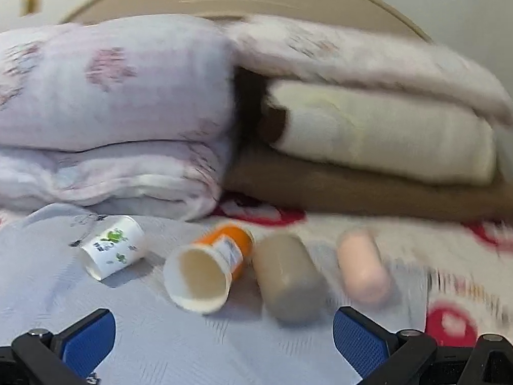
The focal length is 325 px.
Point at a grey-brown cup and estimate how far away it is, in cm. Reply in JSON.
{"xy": [289, 278], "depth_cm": 34.2}
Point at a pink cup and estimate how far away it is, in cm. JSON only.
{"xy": [363, 265], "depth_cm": 36.7}
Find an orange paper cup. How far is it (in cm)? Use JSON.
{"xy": [208, 265], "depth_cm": 37.6}
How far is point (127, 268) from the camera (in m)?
0.445
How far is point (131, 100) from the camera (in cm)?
51.8
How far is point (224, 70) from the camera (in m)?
0.522
